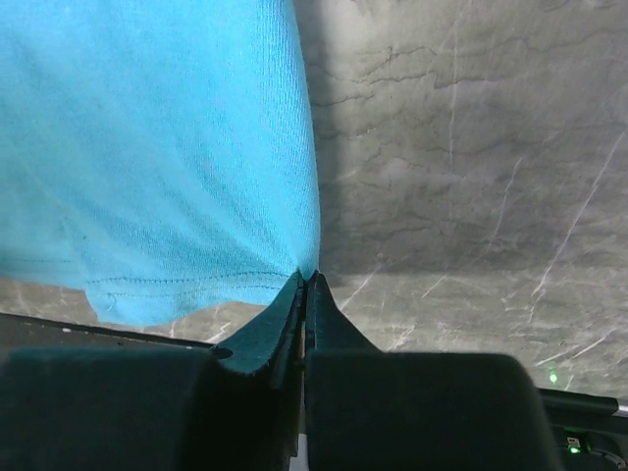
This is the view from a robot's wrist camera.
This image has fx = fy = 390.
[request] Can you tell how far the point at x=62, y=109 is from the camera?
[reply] 11.5 cm
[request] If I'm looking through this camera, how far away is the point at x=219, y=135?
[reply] 11.4 cm
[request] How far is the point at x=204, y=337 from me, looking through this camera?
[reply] 21.3 cm
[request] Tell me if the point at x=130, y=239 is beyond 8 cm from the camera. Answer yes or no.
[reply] yes
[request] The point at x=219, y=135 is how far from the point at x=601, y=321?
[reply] 16.0 cm
